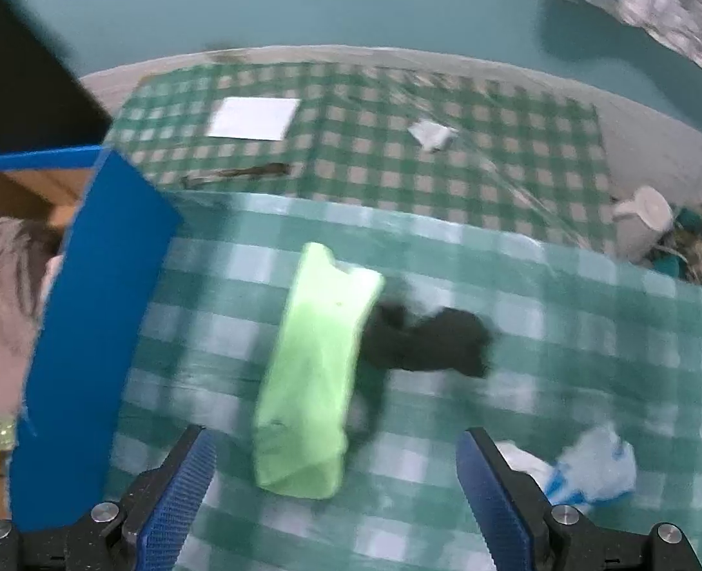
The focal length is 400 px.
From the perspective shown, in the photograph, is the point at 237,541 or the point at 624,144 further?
the point at 624,144

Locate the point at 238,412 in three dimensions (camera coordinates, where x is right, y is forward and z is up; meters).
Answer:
(-0.082, 0.270, -0.091)

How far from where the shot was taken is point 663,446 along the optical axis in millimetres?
224

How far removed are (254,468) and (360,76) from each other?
77.8 centimetres

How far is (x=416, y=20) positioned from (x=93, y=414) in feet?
2.69

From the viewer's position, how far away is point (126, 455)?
266mm

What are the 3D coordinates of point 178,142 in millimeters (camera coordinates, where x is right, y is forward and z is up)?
(-391, 816, 338)

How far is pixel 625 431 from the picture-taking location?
23.4cm

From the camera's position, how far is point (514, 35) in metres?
0.62

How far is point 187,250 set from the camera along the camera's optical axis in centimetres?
31.8

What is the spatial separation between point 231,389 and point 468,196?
0.55 metres

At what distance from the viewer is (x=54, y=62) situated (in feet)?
2.56

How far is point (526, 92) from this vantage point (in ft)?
2.38

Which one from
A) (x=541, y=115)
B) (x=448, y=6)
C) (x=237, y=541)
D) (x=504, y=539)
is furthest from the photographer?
(x=541, y=115)

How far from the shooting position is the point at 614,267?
27.6 cm

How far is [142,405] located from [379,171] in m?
0.57

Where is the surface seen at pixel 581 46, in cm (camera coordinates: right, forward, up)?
(45.2, 58.1, 48.5)

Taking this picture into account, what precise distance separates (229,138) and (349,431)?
2.403ft

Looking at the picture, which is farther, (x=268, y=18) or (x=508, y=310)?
(x=268, y=18)

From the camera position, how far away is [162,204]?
11.72 inches

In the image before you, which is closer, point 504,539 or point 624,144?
point 504,539

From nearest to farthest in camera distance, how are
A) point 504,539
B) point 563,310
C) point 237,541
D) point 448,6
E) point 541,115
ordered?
point 504,539
point 237,541
point 563,310
point 448,6
point 541,115

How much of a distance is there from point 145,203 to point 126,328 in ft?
0.33
